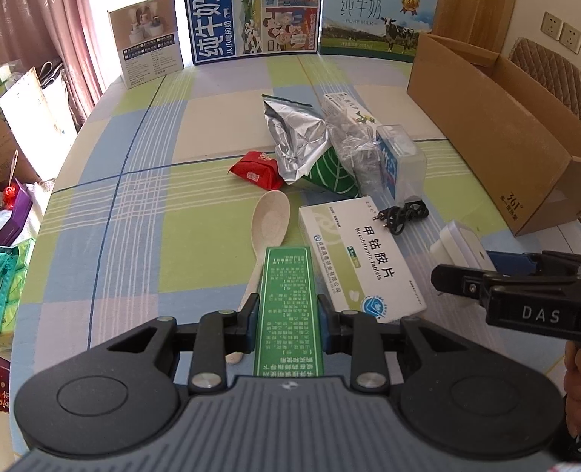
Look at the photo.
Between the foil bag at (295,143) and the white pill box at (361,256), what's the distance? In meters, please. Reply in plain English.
Straight-line distance, the foil bag at (295,143) to the white pill box at (361,256): 0.154 meters.
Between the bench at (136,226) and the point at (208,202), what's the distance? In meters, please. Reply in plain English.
Straight-line distance, the bench at (136,226) to the point at (208,202): 0.082 meters.
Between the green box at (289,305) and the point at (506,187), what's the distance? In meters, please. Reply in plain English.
Straight-line distance, the green box at (289,305) to the point at (506,187): 0.308 meters.
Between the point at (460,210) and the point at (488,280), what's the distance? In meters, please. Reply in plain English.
Straight-line distance, the point at (460,210) to the point at (488,280): 0.193 meters.
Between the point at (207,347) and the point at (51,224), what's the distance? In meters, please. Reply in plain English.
Straight-line distance, the point at (207,347) to the point at (51,224): 0.340 meters.
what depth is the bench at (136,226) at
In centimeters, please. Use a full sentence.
The distance between the lens and the bench at (136,226) is 26.6 centimeters.
